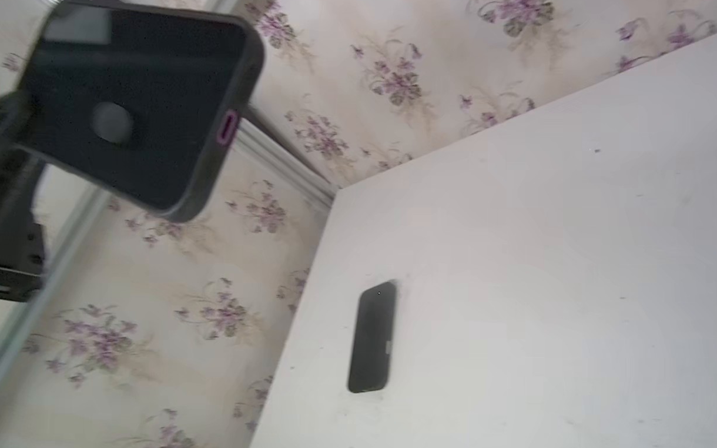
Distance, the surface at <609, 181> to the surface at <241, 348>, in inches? 26.0 inches or so.
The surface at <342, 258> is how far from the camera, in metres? 0.749 metres or so.
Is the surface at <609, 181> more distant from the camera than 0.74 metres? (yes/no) No
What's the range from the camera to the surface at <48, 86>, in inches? 7.7 inches from the camera.
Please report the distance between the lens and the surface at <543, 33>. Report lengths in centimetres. That's 52.0 centimetres.
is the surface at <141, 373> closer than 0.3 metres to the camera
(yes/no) No
